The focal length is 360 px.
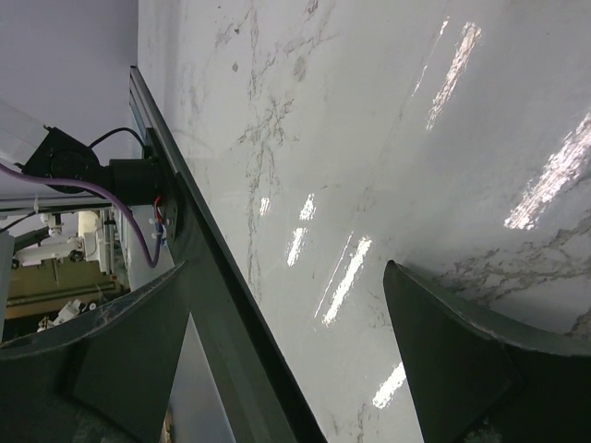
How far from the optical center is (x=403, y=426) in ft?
0.511

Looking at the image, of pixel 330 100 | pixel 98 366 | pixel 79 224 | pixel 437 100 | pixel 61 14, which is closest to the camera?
pixel 98 366

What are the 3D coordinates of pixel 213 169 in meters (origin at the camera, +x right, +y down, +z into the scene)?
(-0.074, -0.049, 0.333)

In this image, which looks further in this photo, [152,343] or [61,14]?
[61,14]

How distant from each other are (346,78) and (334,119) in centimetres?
1.9

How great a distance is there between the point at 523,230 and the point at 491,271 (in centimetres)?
1.7

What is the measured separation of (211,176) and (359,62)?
0.215 metres

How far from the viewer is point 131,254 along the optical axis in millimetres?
865

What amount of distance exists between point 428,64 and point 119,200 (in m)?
0.421

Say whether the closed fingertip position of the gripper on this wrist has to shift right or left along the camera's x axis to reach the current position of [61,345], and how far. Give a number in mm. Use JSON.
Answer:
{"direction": "left", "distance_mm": 43}

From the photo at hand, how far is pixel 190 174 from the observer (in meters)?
0.411

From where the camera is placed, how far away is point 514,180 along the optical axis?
10.7cm

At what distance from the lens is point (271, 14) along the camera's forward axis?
8.58 inches

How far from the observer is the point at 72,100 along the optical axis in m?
0.663

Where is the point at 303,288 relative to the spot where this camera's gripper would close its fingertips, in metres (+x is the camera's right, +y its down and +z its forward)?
(0.008, 0.019, 0.068)

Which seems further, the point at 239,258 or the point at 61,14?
the point at 61,14

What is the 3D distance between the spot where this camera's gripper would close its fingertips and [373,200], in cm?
4.9

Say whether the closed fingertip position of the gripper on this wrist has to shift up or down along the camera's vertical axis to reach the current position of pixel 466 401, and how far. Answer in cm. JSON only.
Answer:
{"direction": "down", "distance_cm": 2.1}

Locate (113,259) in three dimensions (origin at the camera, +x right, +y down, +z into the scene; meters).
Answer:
(-0.714, 0.148, 1.418)

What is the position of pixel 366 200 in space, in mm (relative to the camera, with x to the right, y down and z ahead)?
(33, -10, 163)

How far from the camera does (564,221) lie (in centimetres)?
9.7

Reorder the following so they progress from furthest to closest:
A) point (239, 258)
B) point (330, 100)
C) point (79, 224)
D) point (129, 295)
point (79, 224), point (239, 258), point (330, 100), point (129, 295)

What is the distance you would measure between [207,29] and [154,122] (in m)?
0.254

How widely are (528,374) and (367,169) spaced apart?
0.111 m

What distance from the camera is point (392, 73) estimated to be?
14.3 cm

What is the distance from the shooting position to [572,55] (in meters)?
0.092

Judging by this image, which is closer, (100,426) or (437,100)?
(100,426)
